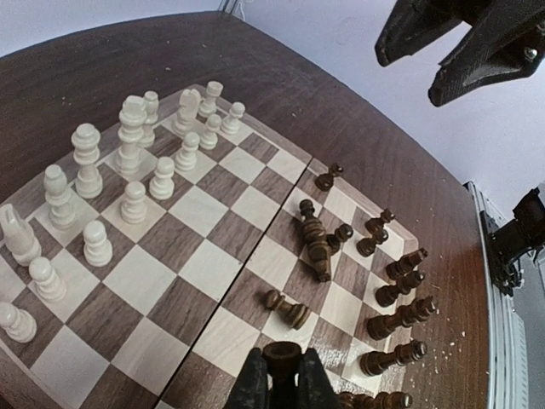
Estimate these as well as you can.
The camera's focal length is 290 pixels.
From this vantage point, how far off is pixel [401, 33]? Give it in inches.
3.8
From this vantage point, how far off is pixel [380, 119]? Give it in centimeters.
51.2
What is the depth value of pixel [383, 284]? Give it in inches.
8.7
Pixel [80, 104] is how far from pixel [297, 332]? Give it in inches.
10.7
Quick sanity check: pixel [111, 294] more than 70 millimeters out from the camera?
yep
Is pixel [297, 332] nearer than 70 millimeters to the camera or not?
nope
